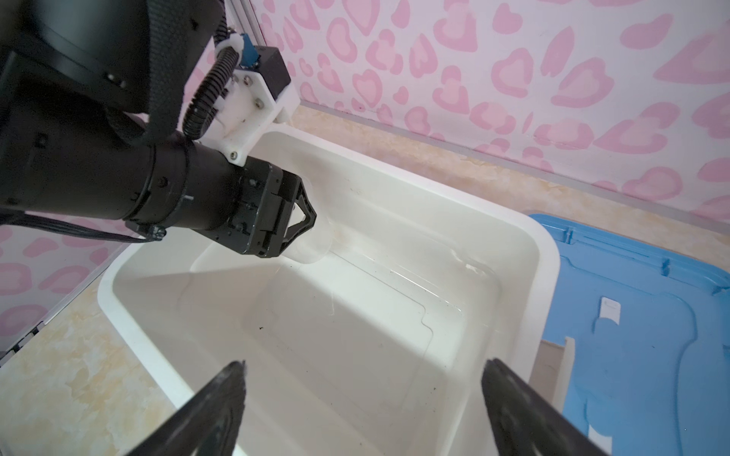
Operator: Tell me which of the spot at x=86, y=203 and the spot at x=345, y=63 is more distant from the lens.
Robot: The spot at x=345, y=63.
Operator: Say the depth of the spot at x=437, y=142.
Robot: 51.1 cm.
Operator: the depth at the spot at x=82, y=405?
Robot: 34.2 cm.
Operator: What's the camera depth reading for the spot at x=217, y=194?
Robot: 17.4 cm.
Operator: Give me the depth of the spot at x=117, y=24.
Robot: 9.4 cm.
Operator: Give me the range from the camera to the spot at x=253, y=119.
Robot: 19.6 cm.
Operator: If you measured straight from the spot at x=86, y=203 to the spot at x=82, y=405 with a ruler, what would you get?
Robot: 40.8 cm.
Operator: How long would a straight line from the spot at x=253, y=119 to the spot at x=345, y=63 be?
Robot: 40.6 cm.
